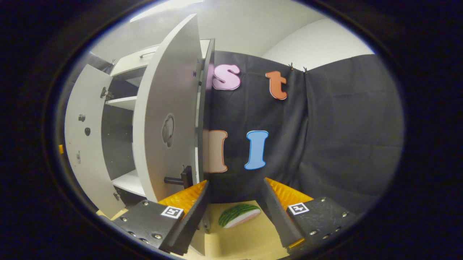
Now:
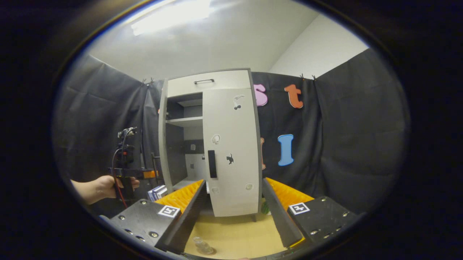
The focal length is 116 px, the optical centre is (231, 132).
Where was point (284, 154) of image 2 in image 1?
[253, 155]
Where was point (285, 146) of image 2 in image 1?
[256, 145]
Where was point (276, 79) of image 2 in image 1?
[257, 63]
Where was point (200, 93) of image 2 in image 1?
[144, 67]
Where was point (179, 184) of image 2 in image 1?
[120, 178]
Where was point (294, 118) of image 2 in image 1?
[273, 112]
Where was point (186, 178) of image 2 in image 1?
[130, 172]
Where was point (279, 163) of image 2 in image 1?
[246, 166]
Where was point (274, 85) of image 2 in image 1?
[253, 68]
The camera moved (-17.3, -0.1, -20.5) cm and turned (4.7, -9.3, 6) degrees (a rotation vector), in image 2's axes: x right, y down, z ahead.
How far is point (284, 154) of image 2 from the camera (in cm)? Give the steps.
In image 1: (253, 155)
Lens distortion: too large to triangulate
Depth by eye ≈ 92.2 cm
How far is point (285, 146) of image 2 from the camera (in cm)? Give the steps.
In image 1: (256, 145)
Lens distortion: too large to triangulate
Depth by eye ≈ 92.8 cm
